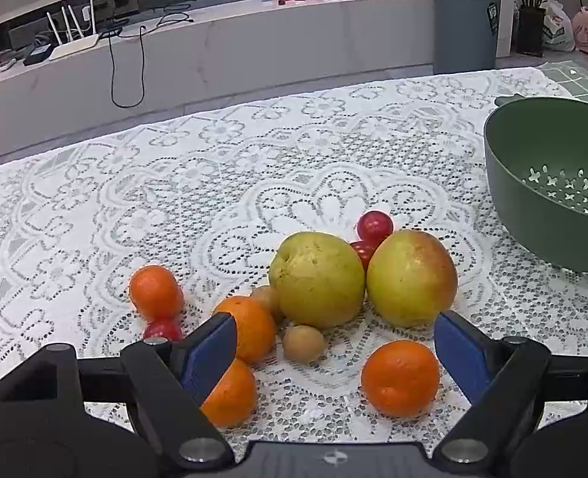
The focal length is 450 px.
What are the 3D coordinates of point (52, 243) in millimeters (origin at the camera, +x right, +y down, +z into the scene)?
(-259, 8, 432)

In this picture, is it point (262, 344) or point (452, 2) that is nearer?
point (262, 344)

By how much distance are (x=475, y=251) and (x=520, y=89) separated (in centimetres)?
37.4

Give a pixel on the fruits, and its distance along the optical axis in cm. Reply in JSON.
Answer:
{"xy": [318, 281], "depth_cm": 28.3}

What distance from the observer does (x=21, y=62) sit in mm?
1485

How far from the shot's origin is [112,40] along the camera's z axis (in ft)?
4.69

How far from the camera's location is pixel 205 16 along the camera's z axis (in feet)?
4.87

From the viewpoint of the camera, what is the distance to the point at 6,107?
56.58 inches

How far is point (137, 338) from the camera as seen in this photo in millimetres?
333

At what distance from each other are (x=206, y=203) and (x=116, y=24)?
1.50 m

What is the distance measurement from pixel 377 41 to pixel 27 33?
1454 millimetres

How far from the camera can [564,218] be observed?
26.9 cm

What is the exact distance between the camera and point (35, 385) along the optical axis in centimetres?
8.0

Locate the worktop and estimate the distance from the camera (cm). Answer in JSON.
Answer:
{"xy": [93, 197], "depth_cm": 48.7}

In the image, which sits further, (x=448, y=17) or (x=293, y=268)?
(x=448, y=17)

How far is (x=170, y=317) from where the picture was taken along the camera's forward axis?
1.068ft

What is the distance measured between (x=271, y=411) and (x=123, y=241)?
23.4cm

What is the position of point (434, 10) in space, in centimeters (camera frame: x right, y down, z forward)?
(53.7, -89.2, 152.9)

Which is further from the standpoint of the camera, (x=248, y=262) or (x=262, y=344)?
(x=248, y=262)
